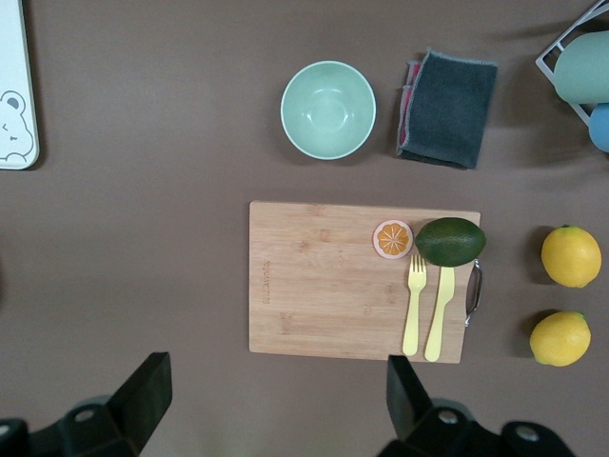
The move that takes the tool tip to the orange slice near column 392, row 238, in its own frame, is 13.6 centimeters to the right, 0.6 centimeters up and 36.4 centimeters forward.
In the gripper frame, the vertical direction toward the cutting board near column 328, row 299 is down.
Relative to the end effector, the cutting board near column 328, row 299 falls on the right.
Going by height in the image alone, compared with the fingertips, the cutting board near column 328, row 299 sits higher.
